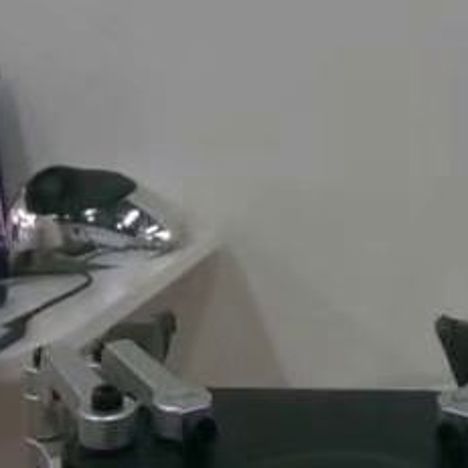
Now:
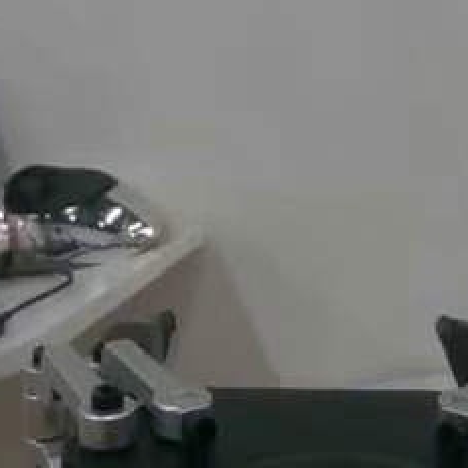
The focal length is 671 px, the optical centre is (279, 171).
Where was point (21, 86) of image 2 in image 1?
[44, 87]
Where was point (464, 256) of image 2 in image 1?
out of view
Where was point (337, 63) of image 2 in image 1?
[356, 74]
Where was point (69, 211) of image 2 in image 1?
[88, 213]
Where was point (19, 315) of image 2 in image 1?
[40, 315]
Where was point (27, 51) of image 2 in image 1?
[51, 53]
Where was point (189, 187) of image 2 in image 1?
[206, 191]
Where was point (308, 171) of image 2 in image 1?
[325, 179]
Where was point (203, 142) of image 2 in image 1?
[221, 148]
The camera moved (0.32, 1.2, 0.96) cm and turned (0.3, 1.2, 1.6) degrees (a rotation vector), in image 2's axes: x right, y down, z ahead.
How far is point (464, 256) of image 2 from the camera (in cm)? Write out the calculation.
In image 1: out of view, so can't triangulate
Estimated depth: about 69.0 cm
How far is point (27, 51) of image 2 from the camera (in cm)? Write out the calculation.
In image 1: (51, 53)
Lens distortion: small
With the camera's turn undone = (51, 53) rotated by (-0.3, -1.2, -1.6) degrees = (32, 62)
Disparity in y = 62 - 51 = 11 px
Pixels from centre = 62 - 171 = -109 px
Depth = (focal length * move down - pixels from centre * move ahead) / disparity = (671 * 1.2 - (-109) * 0.96) / 11 = (805.2 - (-104.64)) / 11 = 909.84 / 11 = 82.7 cm
